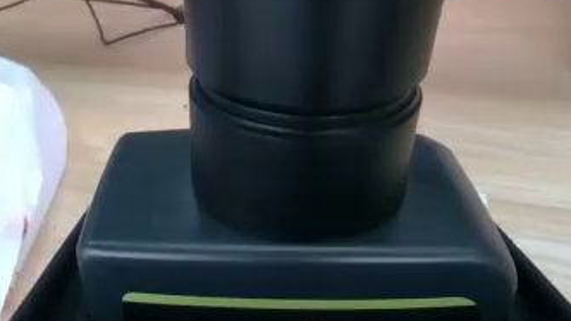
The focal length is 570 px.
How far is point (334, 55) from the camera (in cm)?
6.8
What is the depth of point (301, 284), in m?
0.082
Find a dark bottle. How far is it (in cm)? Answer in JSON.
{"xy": [300, 272], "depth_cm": 8.2}
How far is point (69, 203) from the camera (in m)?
0.384
